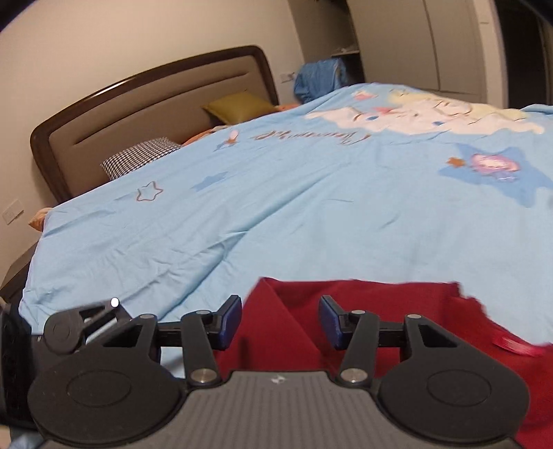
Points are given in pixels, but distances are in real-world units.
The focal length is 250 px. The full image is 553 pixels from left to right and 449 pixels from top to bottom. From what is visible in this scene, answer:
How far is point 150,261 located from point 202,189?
0.26 m

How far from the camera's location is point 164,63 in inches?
60.24

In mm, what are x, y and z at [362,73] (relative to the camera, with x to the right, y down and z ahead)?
(1001, -2002, 2515)

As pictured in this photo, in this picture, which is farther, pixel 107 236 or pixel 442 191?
pixel 107 236

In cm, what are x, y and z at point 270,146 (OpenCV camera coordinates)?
(-2.7, -28.7, 76.1)

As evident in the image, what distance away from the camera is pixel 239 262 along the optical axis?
0.34m

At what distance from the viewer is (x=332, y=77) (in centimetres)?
220.4

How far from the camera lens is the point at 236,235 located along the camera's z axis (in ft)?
1.26

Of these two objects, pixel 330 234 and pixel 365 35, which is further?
pixel 365 35

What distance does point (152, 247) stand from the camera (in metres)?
0.41

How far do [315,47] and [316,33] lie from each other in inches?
8.24

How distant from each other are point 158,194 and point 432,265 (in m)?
0.66

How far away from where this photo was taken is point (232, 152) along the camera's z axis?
795 millimetres

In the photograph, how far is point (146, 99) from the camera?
1.34 metres

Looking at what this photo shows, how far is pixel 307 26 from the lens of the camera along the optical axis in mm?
2267

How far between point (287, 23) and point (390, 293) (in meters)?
3.09

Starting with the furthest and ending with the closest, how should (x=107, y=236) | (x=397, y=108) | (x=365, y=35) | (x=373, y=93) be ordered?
(x=365, y=35), (x=373, y=93), (x=397, y=108), (x=107, y=236)

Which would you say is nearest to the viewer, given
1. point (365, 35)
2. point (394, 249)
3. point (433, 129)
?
point (394, 249)

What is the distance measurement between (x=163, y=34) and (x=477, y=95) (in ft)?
9.31

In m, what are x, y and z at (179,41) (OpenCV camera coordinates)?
(-0.823, -1.624, 1.524)

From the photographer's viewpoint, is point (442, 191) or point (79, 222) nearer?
point (442, 191)

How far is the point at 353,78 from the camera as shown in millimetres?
2621

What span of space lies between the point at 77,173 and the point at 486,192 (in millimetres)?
1758
